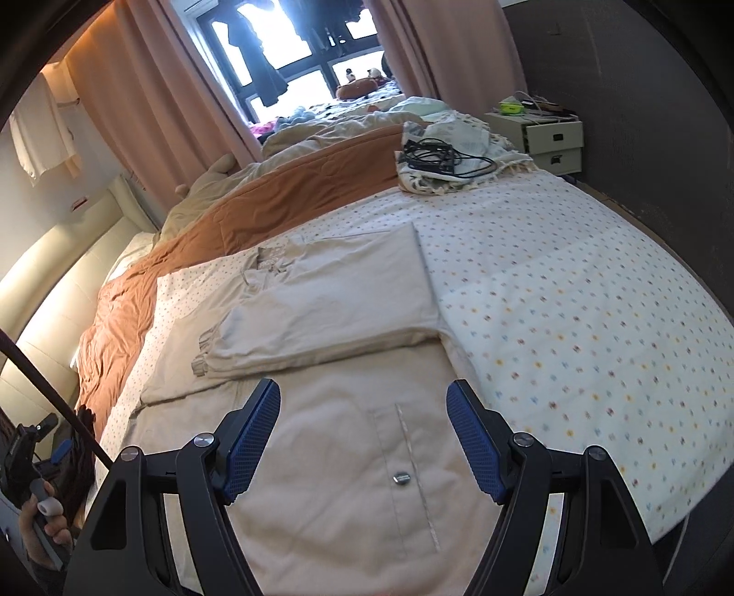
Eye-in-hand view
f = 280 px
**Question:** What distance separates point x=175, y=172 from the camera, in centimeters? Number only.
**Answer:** 136.0

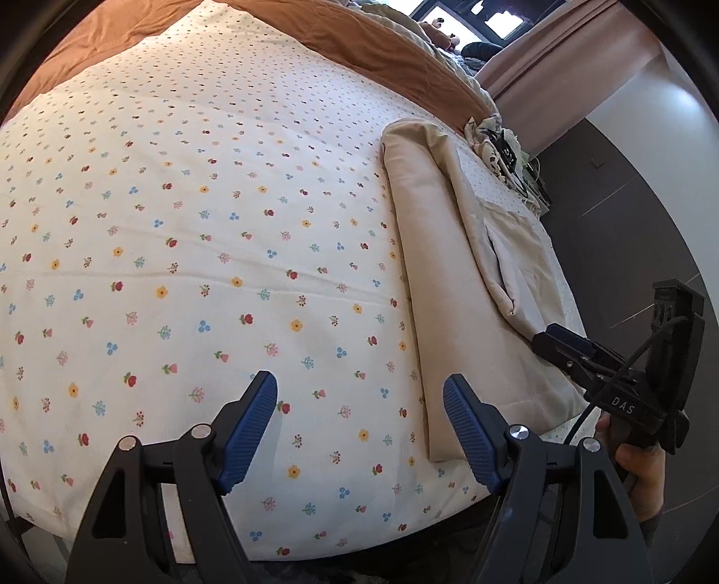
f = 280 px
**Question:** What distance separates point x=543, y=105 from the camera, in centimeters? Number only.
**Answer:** 106.1

